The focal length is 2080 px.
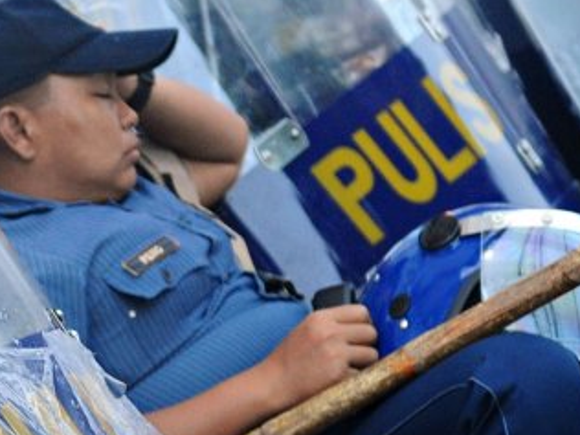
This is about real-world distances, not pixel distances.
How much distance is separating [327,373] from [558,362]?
0.30 meters

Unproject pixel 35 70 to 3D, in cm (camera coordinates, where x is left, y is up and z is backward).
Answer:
(39, 22, -316)

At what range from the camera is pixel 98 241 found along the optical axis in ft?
9.85

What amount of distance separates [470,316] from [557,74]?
54.2 inches

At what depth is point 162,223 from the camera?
10.2ft

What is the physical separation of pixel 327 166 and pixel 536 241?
93 cm

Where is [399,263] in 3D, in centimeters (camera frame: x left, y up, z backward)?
(-16, -7, -300)

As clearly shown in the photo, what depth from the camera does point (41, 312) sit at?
250 cm

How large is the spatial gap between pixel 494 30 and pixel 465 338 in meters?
1.62

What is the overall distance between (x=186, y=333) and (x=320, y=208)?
2.73 ft

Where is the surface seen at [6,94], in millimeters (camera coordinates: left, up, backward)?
(431, 187, -3160)

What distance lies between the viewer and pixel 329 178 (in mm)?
3765

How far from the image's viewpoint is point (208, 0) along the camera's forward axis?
3.83m

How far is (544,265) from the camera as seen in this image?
2.85 m

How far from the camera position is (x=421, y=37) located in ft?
12.3

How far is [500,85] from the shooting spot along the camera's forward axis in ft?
12.8

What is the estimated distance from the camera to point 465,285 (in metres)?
2.87
